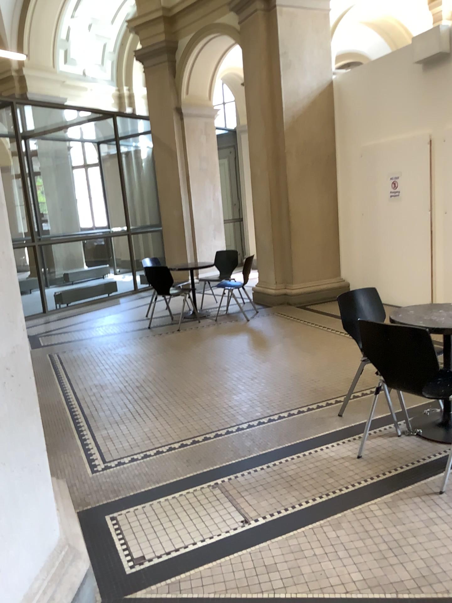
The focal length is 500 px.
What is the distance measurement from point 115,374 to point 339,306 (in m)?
2.28

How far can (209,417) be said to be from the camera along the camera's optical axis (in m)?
3.54

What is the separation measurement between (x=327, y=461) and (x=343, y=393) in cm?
104

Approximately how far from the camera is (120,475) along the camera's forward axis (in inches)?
111

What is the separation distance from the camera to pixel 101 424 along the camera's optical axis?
11.6 feet

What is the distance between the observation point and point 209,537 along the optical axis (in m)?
2.22

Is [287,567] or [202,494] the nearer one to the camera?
[287,567]

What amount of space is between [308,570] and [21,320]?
4.78ft

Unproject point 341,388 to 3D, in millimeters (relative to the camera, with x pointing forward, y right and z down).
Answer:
(3867, 886, 688)

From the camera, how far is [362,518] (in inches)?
89.2

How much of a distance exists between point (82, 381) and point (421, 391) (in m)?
3.01

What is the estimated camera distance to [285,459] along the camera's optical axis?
284 centimetres

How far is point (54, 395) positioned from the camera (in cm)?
411

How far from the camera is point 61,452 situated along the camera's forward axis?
312cm

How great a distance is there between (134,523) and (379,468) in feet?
4.24

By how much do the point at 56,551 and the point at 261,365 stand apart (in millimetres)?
2912

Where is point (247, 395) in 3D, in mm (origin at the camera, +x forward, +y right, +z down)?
(3855, 156, 741)

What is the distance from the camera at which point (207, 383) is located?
4.18m

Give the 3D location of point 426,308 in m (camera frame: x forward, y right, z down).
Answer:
(3.09, 1.23, 0.05)
